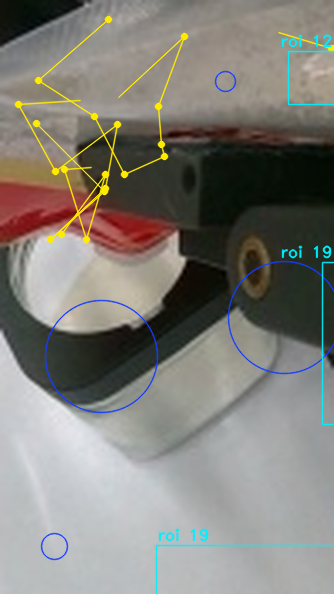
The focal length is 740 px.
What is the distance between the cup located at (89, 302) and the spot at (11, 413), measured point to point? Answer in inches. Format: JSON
{"value_in": 3.8}
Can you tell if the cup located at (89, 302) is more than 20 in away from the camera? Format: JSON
{"value": false}
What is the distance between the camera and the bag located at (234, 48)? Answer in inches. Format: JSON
{"value_in": 3.2}
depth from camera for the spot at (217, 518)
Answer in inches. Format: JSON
{"value_in": 10.3}
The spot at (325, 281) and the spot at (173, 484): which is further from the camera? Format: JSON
{"value": "spot at (173, 484)"}
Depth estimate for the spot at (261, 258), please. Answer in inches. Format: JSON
{"value_in": 3.0}
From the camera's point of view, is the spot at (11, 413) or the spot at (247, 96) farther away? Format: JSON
{"value": "spot at (11, 413)"}
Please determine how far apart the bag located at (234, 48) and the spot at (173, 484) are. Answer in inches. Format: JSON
{"value_in": 8.2}
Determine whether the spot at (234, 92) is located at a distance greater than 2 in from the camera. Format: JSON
{"value": true}
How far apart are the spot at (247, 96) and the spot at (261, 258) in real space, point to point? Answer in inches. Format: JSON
{"value_in": 0.8}
